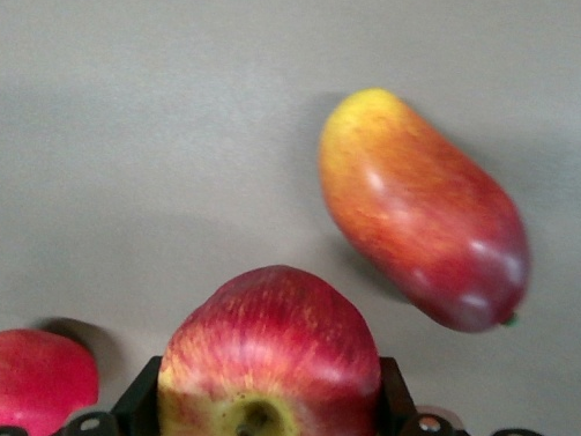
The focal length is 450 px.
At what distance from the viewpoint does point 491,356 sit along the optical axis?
239 millimetres

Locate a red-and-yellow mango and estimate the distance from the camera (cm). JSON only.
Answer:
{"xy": [424, 208], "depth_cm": 17.7}

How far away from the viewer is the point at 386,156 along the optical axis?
0.594 ft

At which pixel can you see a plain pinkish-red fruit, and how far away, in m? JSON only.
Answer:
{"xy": [10, 389], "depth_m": 0.221}

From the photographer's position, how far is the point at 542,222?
223 mm

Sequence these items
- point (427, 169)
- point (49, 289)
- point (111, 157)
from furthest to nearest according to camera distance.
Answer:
point (49, 289) → point (111, 157) → point (427, 169)

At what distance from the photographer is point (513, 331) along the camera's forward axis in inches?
9.24

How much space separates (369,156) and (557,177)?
0.351ft

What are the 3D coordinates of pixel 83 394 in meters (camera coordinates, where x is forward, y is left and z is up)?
(0.243, 0.112, -0.096)

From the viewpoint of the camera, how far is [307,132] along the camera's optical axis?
0.23 metres

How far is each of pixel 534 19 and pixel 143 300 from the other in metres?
0.25

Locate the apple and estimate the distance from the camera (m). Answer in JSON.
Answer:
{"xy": [269, 382], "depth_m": 0.123}

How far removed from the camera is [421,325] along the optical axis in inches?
9.54

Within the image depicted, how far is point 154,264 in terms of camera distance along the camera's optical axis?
26.1 centimetres

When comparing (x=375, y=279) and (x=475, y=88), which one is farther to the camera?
(x=375, y=279)

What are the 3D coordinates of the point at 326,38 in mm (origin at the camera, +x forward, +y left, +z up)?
(226, -18, 90)

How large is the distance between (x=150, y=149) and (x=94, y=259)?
0.07 meters

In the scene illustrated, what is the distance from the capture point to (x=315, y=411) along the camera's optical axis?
0.12 m

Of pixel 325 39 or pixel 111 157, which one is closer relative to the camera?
pixel 325 39

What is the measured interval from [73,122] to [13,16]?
0.216 ft
